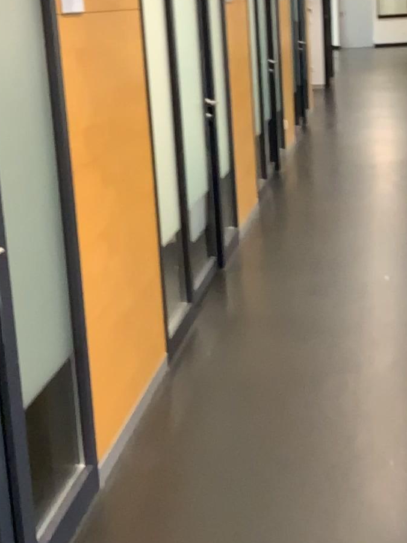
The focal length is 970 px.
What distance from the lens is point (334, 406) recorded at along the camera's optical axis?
12.6 ft

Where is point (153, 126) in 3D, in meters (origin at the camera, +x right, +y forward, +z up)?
(-0.22, 4.29, 0.64)

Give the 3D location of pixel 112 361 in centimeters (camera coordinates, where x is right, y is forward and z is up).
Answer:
(-31, 343, -31)

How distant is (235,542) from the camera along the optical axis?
299cm

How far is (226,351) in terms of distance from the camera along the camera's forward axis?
4.54 m

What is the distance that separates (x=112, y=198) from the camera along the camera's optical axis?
11.2 ft

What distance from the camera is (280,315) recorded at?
4957mm

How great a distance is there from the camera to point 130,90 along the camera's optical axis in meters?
3.47

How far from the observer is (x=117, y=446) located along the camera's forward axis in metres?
3.53

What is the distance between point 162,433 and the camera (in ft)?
12.3

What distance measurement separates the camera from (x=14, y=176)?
8.93 ft

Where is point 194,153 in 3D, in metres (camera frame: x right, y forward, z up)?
(-0.05, 4.86, 0.59)
